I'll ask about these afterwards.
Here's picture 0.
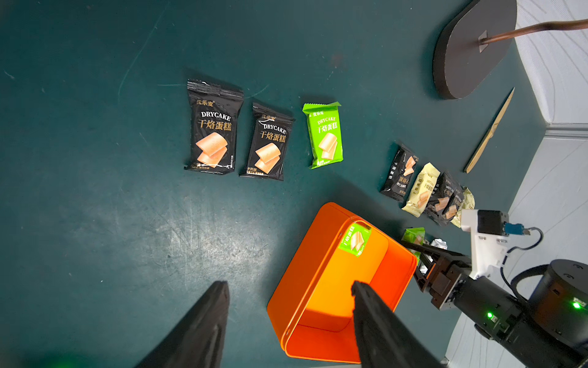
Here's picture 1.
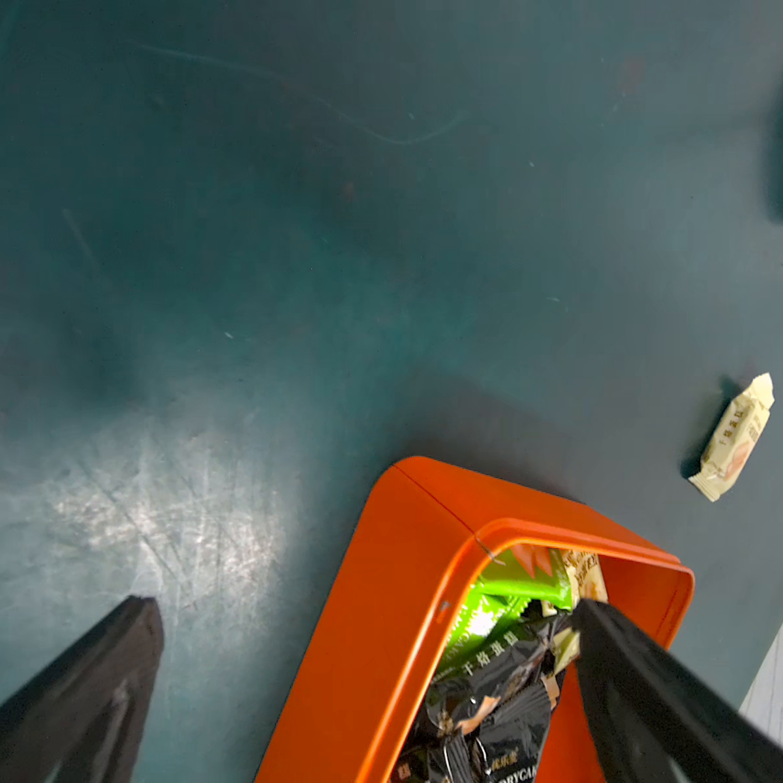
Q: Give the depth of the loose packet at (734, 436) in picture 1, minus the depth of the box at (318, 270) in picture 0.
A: 2.6 inches
